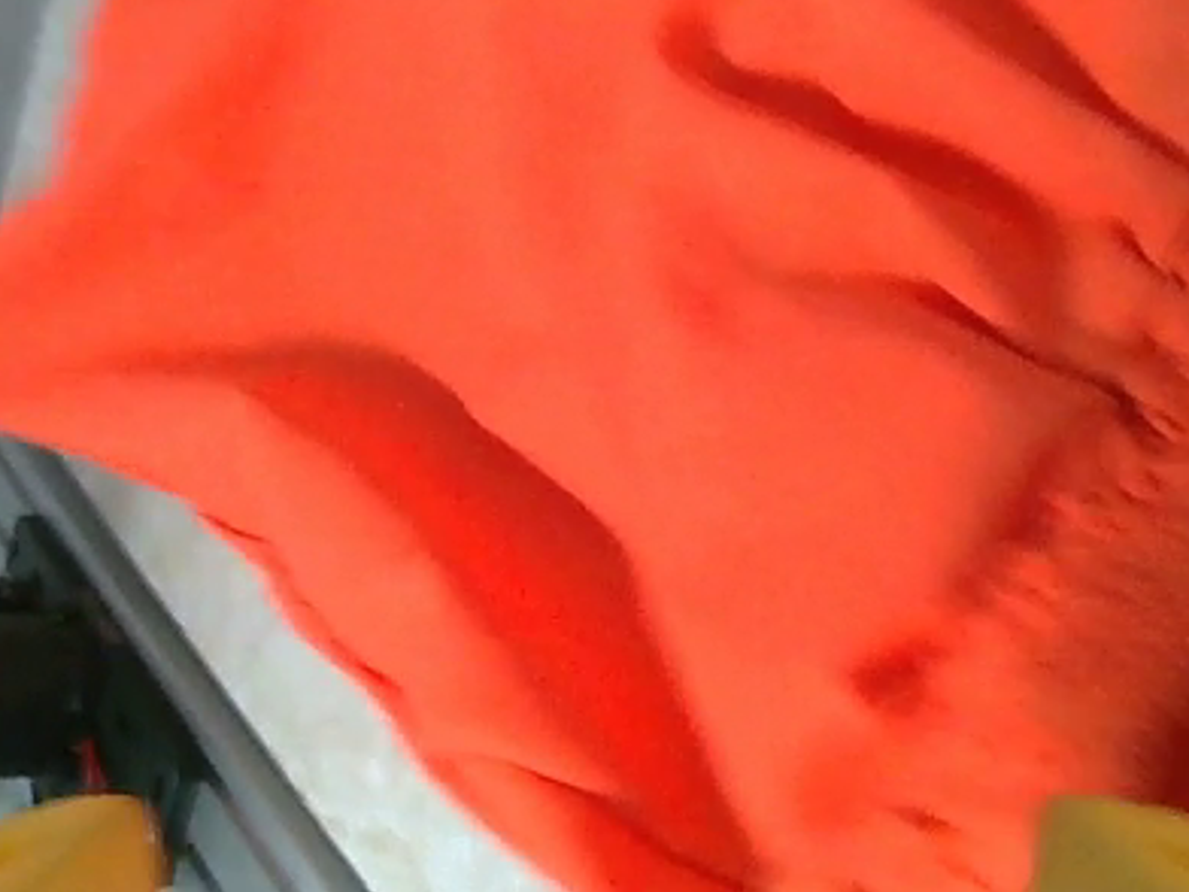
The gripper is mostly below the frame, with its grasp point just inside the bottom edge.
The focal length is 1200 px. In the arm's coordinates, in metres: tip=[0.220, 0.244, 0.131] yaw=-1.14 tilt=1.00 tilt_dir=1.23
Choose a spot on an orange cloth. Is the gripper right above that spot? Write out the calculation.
Orange cloth: at (817, 229)
Spot straight below the gripper: (1181, 747)
Offset right in the picture: about -0.049 m
Offset up in the picture: about 0.087 m
Picture right, in the arm's axes = (cos(yaw), sin(yaw)) = (cos(-1.14), sin(-1.14)) = (0.418, -0.909)
Picture up, in the arm's axes = (-sin(yaw), cos(yaw)) = (0.909, 0.418)
Move = offset right * picture right + offset up * picture up = -0.049 * (0.418, -0.909) + 0.087 * (0.909, 0.418) = (0.059, 0.081) m
Target = tip + move = (0.220, 0.244) + (0.059, 0.081) = (0.279, 0.325) m
Length of the move = sqrt(0.059^2 + 0.081^2) = 0.100 m
Lined up (within 0.02 m)? 0.100 >= 0.02, so no
